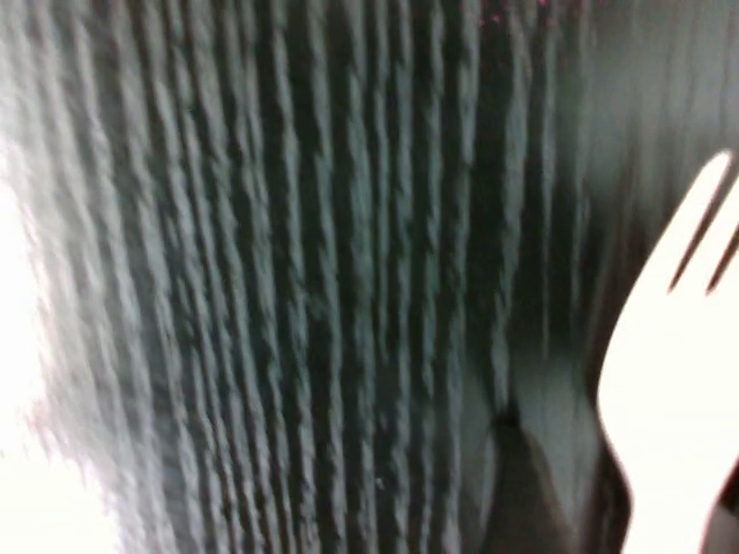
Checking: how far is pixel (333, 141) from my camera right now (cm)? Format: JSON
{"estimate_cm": 9.5}
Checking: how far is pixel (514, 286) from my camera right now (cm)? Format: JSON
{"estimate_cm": 10.3}
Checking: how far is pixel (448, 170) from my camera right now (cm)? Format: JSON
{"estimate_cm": 9.6}
